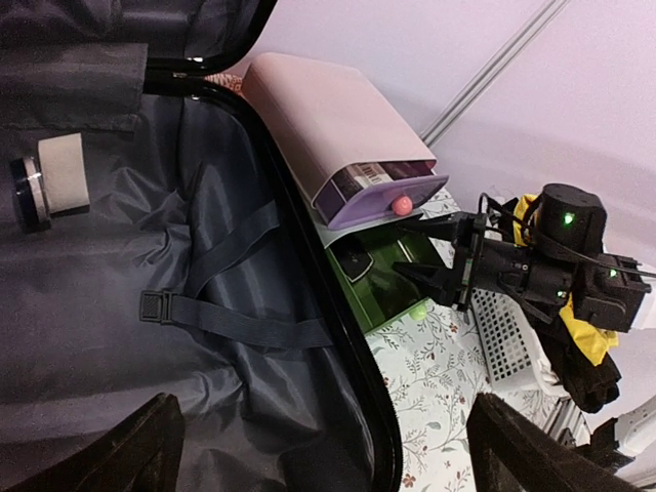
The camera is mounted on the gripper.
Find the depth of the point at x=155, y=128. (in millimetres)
323 millimetres.
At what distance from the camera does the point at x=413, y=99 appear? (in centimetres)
71.3 centimetres.
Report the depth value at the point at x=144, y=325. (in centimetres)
26.6 centimetres.
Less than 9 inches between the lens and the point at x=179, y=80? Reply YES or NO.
NO.
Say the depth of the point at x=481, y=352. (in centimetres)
51.0 centimetres.
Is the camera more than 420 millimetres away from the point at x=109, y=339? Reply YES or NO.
NO.
